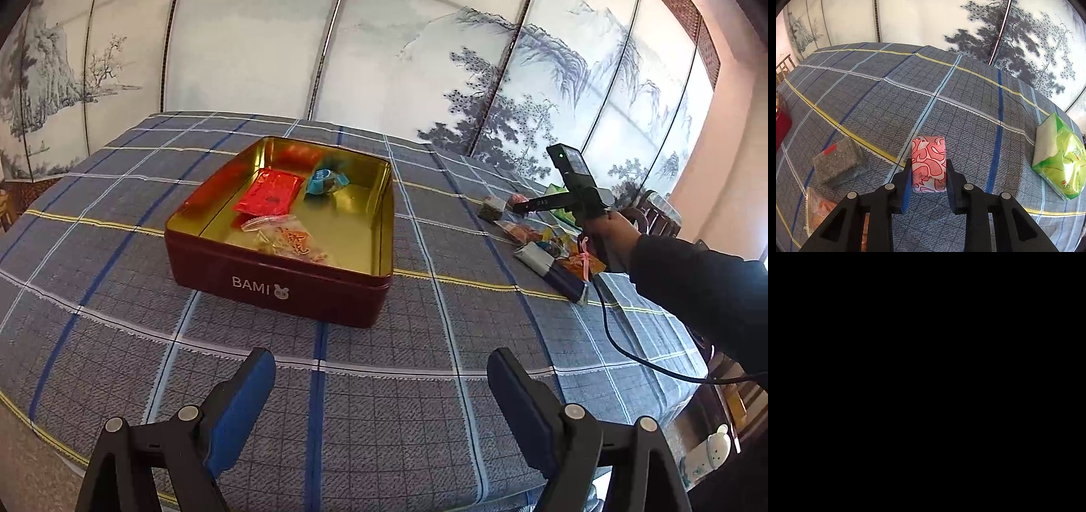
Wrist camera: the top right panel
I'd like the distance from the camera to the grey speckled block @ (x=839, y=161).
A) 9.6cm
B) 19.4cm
A
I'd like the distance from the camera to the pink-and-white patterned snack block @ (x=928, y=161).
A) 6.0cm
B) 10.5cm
B
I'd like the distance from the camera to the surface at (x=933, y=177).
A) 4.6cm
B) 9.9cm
B
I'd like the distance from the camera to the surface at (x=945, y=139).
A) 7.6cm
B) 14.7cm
B
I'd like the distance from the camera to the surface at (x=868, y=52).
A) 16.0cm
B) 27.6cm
B
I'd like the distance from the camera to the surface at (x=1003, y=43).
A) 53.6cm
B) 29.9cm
B
